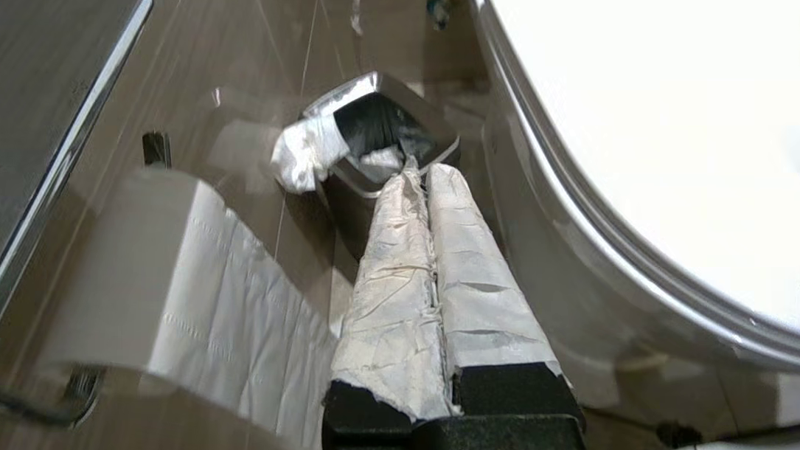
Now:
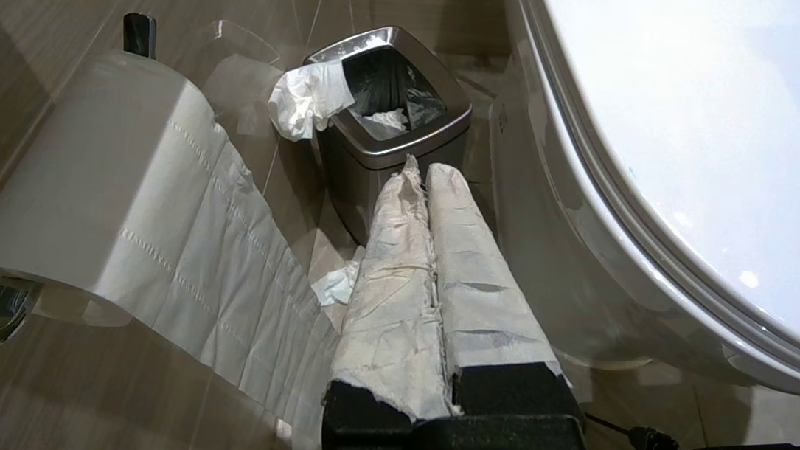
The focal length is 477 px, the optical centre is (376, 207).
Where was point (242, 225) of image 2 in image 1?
[260, 289]
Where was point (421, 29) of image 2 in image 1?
[406, 64]
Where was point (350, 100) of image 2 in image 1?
[345, 148]
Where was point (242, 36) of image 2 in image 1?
[239, 101]
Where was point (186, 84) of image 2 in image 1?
[199, 183]
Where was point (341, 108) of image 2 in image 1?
[338, 157]
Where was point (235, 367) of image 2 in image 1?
[270, 414]
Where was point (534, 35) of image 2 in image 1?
[505, 71]
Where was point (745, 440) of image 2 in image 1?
[777, 419]
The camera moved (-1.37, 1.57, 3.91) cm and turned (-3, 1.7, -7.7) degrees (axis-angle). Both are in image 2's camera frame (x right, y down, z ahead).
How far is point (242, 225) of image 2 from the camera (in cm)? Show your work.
Same point in image 1: (260, 289)
Lens distortion: small
Without the rotation = (260, 289) rotated by (3, -1.7, 7.7) degrees = (237, 247)
Disparity in y = 247 - 225 = 22 px
Pixels from centre = 247 - 207 = 40 px
Depth = (focal length * move down - pixels from centre * move ahead) / disparity = (477 * 1.57 - 40 * 3.91) / 22 = (748.89 - 156.4) / 22 = 592.49 / 22 = 26.9 cm
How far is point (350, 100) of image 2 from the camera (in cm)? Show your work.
Same point in image 1: (345, 148)
Lens distortion: small
Without the rotation = (345, 148) rotated by (3, -1.7, 7.7) degrees = (340, 118)
Disparity in y = 118 - 100 = 18 px
Pixels from centre = 118 - 207 = -89 px
Depth = (focal length * move down - pixels from centre * move ahead) / disparity = (477 * 1.57 - (-89) * 3.91) / 18 = (748.89 - (-347.99)) / 18 = 1096.88 / 18 = 60.9 cm
